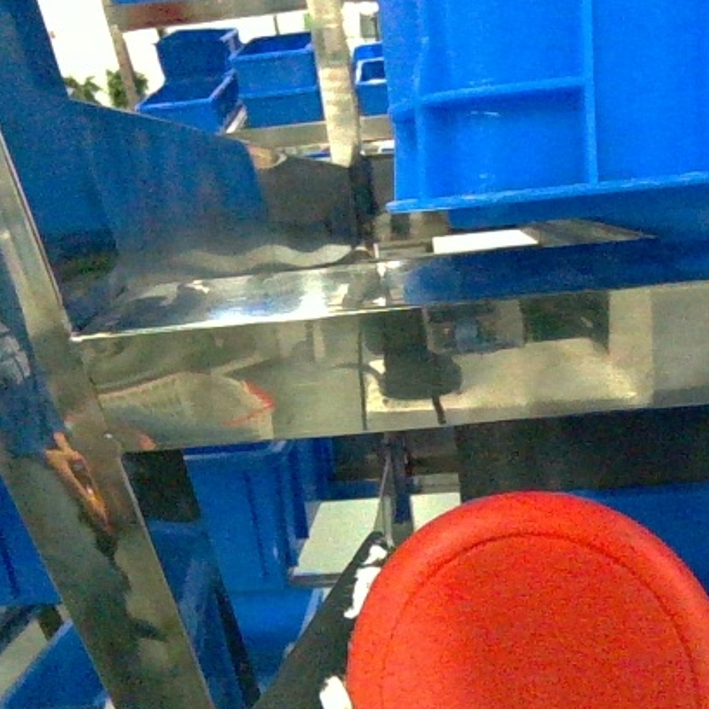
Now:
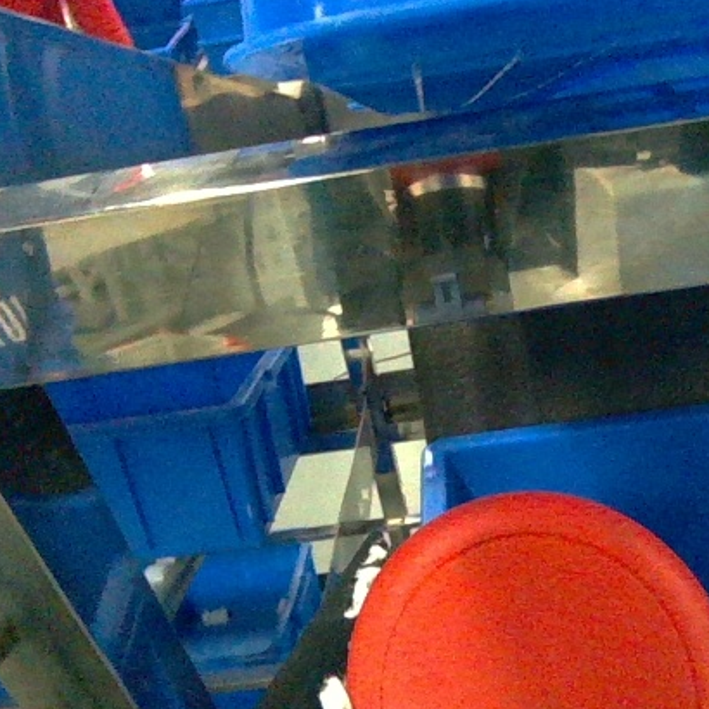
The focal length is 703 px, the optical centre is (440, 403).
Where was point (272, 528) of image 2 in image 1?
[294, 572]
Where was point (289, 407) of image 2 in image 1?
[316, 455]
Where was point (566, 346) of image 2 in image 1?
[595, 421]
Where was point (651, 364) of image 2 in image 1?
[673, 441]
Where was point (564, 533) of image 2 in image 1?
moved
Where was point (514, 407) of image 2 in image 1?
[543, 474]
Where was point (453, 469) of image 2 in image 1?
hidden
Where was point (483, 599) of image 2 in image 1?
moved
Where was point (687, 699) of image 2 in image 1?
on the gripper
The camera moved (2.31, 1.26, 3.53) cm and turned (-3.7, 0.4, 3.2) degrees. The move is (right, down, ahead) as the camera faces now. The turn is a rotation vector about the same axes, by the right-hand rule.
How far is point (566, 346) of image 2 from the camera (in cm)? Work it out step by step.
Same point in image 1: (595, 421)
Lens distortion: small
Without the rotation = (595, 421) rotated by (3.7, -0.4, -3.2) degrees = (589, 367)
Parallax in x = 589 − 566 = 23 px
Pixels from centre = 589 − 440 = 149 px
Depth = (focal length × move right − pixels from centre × move ahead) / parallax = (703 × 2.31 − 149 × 3.53) / 23 = (1623.93 − 525.97) / 23 = 1097.96 / 23 = 47.7 cm
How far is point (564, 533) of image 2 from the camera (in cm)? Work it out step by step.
Same point in image 1: it moved, so can't triangulate
Depth by eye ≈ 7.2 cm
